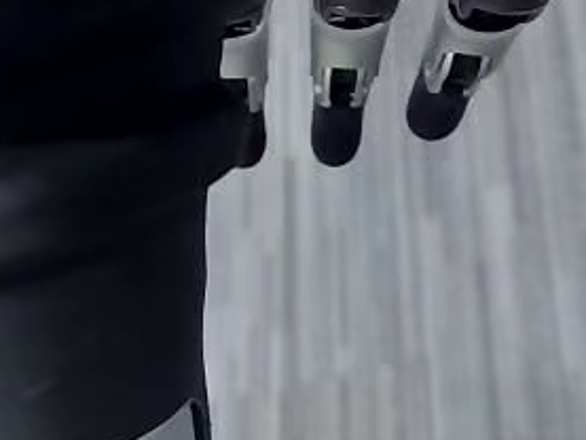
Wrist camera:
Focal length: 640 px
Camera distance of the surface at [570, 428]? The surface at [570, 428] lies at roughly 72 cm from the camera.
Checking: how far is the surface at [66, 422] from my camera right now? The distance between the camera and the surface at [66, 422] comes out to 7 cm.
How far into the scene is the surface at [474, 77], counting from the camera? From where the picture was taken, the surface at [474, 77] is about 14 cm away.
